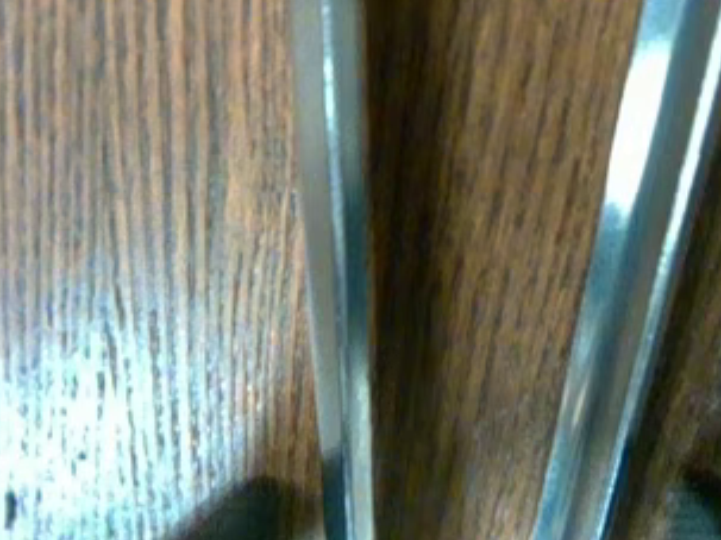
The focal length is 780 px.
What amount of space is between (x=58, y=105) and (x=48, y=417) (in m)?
0.04

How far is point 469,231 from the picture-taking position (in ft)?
0.26

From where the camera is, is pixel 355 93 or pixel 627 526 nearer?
pixel 355 93

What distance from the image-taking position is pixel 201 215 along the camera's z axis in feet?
0.27

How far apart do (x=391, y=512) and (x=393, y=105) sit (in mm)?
53

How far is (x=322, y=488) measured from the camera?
9.8 centimetres

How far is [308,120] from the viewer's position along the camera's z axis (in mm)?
76

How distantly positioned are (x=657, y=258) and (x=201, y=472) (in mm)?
61

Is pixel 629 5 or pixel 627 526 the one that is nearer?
pixel 629 5

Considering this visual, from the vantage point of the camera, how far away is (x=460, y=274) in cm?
8.2

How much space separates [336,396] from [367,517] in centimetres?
1.9

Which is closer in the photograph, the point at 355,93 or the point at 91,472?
the point at 355,93

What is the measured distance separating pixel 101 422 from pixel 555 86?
0.07m

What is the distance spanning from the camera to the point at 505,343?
8.5 cm

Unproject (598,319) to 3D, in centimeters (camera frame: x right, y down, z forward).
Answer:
(2.6, 0.6, 8.2)

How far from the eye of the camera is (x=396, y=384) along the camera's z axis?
0.09 metres

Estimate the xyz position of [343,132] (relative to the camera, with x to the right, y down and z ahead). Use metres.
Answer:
(-0.001, -0.013, 0.075)

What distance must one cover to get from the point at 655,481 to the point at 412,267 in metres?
0.04

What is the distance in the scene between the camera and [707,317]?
81mm

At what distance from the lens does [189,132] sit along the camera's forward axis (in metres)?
0.08

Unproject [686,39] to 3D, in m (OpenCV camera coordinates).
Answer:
(0.030, -0.021, 0.067)
